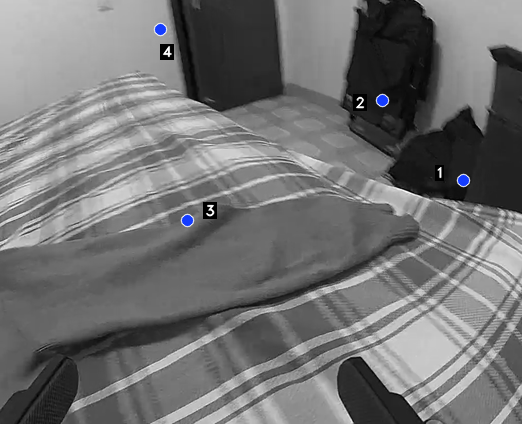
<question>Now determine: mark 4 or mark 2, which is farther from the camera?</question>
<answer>mark 4</answer>
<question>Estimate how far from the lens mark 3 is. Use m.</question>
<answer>0.32</answer>
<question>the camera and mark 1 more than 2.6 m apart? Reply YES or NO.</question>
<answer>NO</answer>
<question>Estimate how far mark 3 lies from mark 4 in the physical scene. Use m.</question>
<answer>2.27</answer>
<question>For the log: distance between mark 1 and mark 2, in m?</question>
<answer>0.74</answer>
